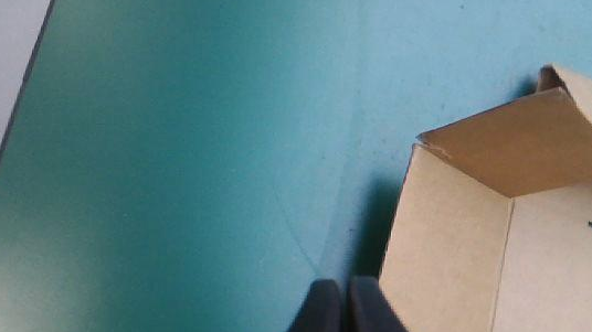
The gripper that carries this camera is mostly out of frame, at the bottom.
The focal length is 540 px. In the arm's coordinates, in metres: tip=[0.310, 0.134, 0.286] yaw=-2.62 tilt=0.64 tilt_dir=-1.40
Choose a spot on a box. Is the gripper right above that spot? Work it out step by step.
Box: pixel (587, 314)
Going straight down, the gripper lands at: (257, 312)
Offset right in the picture ≈ 0.208 m
Offset up in the picture ≈ -0.007 m
Picture right, in the arm's axes = (cos(yaw), sin(yaw)) = (cos(-2.62), sin(-2.62)) = (-0.867, -0.498)
Picture up, in the arm's axes = (-sin(yaw), cos(yaw)) = (0.498, -0.867)
Move = offset right × picture right + offset up × picture up = 0.208 × (-0.867, -0.498) + (-0.007) × (0.498, -0.867) = (-0.184, -0.098) m
Goal = tip + move = (0.310, 0.134) + (-0.184, -0.098) = (0.126, 0.036) m
Distance to move = √((-0.184)² + (-0.098)²) = 0.208 m
Lined up (within 0.02 m)? 0.208 ≥ 0.02, so no
